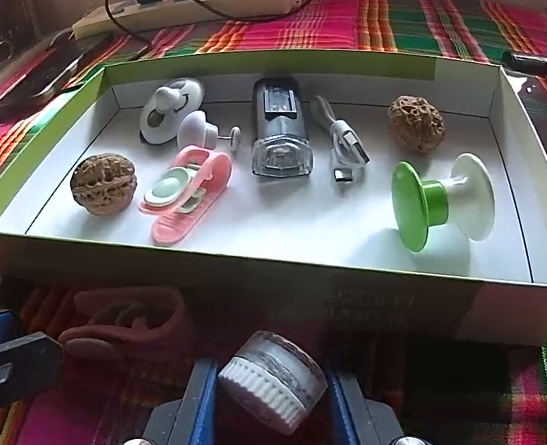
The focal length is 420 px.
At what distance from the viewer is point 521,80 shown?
0.256 m

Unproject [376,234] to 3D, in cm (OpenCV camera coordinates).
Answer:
(4.1, 0.4, 16.3)

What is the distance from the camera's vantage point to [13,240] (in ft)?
0.458

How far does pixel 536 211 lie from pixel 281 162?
11.2 cm

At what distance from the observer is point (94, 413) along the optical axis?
12.3 cm

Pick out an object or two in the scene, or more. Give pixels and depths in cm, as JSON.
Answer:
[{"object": "shallow box", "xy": [527, 225], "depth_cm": 15.1}, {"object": "small ribbed-lid jar", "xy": [274, 390], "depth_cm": 9.9}]

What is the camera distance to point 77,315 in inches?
5.99

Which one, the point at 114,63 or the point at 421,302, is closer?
the point at 421,302

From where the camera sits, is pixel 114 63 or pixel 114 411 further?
pixel 114 63

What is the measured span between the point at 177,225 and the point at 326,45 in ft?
0.693

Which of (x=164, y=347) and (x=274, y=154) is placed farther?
(x=274, y=154)

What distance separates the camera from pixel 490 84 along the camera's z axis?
7.78 inches

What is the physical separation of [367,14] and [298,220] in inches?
11.44

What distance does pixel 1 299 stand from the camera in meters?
0.164

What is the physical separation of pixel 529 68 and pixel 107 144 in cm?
31.0

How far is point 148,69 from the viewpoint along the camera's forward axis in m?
0.239

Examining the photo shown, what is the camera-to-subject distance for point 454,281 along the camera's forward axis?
0.343 ft

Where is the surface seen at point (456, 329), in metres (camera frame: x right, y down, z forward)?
(0.059, 0.033, 0.121)
